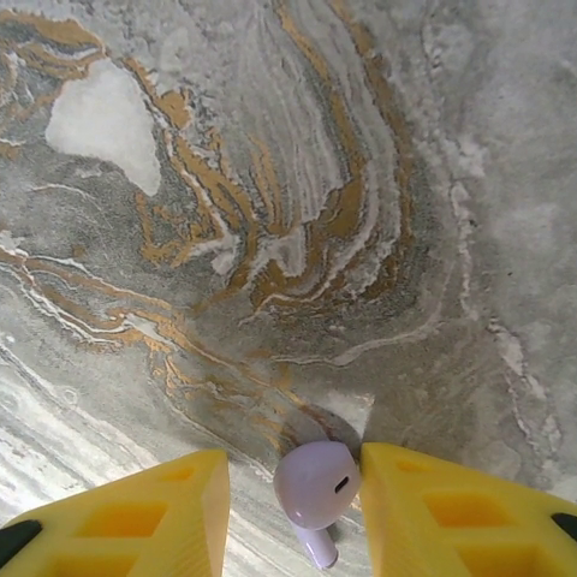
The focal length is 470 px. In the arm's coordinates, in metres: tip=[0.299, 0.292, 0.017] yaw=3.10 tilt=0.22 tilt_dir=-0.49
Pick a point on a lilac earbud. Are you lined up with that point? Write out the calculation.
Lilac earbud: pixel (314, 485)
Where the gripper would land: (294, 466)
Offset right in the image ≈ 0.005 m
Offset up in the image ≈ 0.002 m
Image right, in the arm's axes = (cos(yaw), sin(yaw)) = (cos(3.10), sin(3.10)) = (-0.999, 0.042)
Image up, in the arm's axes = (-sin(yaw), cos(yaw)) = (-0.042, -0.999)
Move = offset right × image right + offset up × image up = 0.005 × (-0.999, 0.042) + 0.002 × (-0.042, -0.999) = (-0.005, -0.002) m
Goal = tip + move = (0.299, 0.292) + (-0.005, -0.002) = (0.294, 0.290) m
Distance to move = √((-0.005)² + (-0.002)²) = 0.005 m
Lined up (within 0.02 m)? 0.005 < 0.02, so yes
